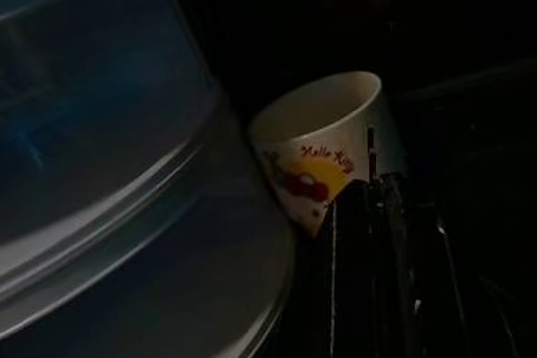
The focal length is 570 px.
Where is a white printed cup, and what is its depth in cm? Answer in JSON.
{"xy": [319, 135], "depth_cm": 31.4}
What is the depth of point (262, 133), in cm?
34.5
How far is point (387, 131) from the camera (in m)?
0.327
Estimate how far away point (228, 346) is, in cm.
28.7
